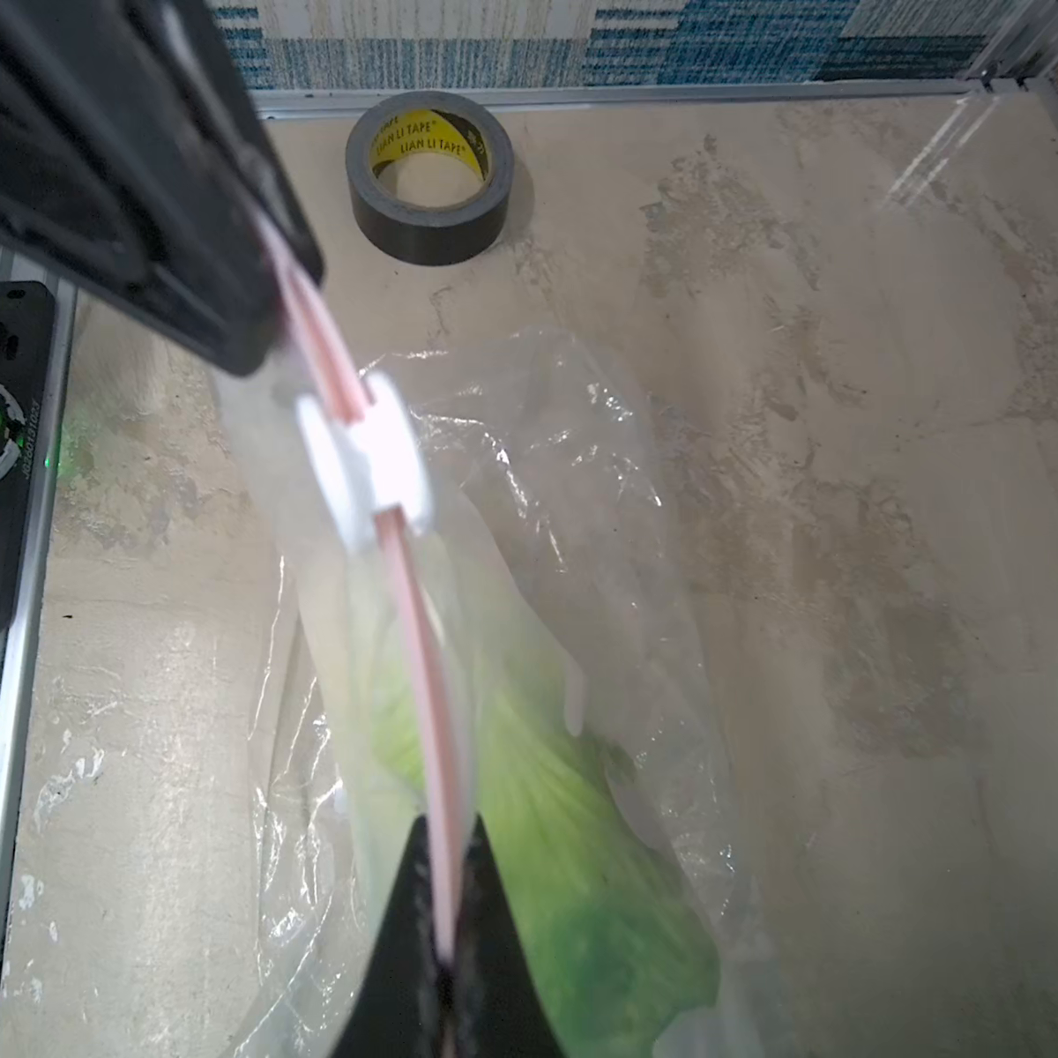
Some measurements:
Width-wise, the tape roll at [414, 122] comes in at 102 millimetres.
